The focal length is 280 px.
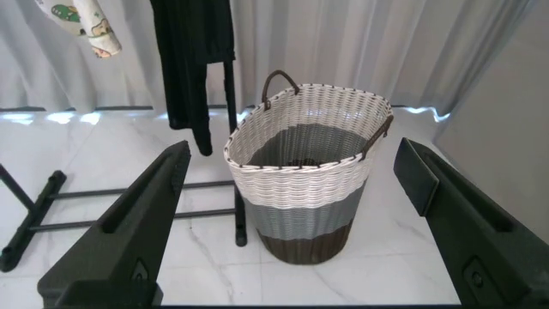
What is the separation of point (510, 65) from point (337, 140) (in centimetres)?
79.8

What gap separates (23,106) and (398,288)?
196.4 cm

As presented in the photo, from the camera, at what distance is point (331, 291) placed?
2.827ft

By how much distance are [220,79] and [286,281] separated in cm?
95.3

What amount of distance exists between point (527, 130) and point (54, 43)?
6.755 feet

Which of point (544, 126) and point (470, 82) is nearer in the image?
point (544, 126)

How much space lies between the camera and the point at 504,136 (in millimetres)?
1129

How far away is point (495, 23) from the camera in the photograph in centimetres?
131.5

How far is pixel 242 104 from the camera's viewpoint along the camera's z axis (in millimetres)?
1448

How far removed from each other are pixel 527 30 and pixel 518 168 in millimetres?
533

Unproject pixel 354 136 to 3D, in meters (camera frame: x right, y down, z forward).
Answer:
(0.294, -0.055, 0.996)

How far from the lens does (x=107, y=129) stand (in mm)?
1396

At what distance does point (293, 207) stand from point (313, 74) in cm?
96.1

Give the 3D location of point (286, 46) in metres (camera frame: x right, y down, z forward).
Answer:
(0.069, -0.508, 1.353)

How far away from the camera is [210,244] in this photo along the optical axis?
0.964 metres

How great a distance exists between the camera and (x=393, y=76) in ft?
4.945

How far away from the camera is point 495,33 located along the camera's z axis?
1333 mm

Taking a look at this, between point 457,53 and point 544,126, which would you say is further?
point 457,53

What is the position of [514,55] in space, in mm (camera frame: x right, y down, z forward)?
(974, -384, 1106)

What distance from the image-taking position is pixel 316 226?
76.2cm
